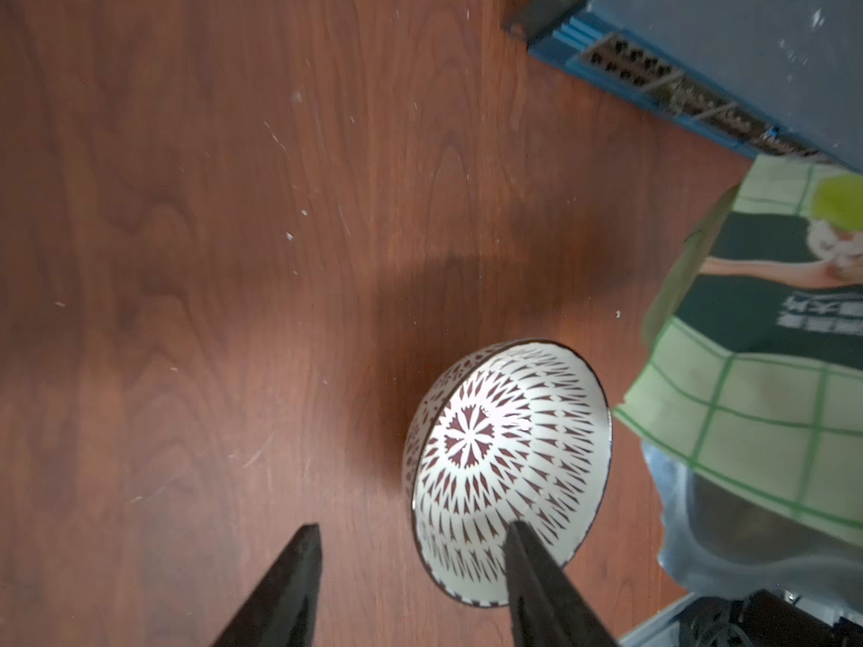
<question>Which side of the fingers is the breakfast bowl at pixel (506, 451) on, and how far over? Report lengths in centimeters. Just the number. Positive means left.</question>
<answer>-5.1</answer>
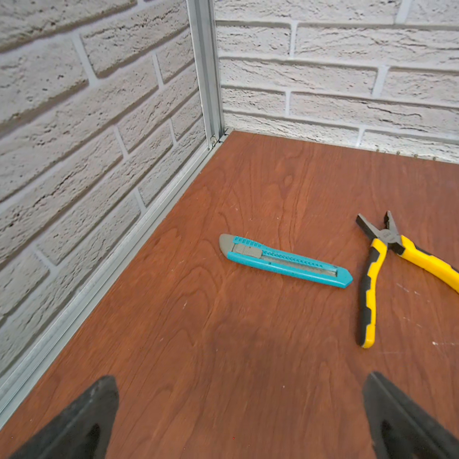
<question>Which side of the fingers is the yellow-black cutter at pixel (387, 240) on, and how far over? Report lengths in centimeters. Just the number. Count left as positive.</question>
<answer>-17.2</answer>
